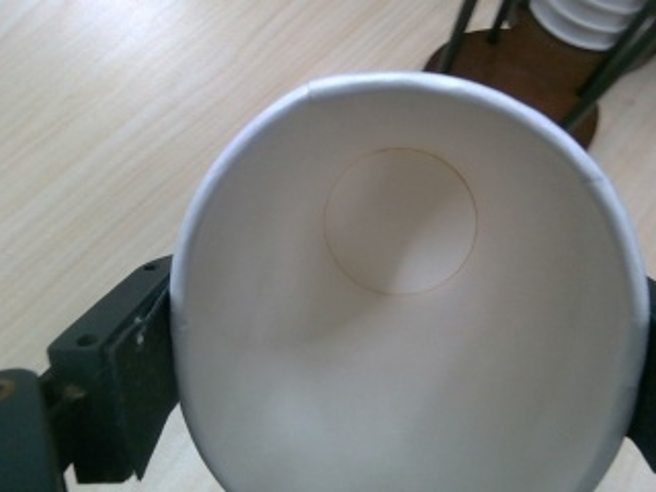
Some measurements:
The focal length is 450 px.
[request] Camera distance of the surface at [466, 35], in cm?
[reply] It's 27.5 centimeters away.
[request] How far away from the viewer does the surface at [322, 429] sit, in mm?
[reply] The surface at [322, 429] sits about 97 millimeters away.
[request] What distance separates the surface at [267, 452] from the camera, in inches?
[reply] It's about 3.4 inches away.
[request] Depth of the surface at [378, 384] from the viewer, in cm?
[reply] 11.2 centimeters or so.
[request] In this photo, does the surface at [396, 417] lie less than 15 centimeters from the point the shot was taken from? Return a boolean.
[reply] True
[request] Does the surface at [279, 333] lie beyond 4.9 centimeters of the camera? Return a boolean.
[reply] True
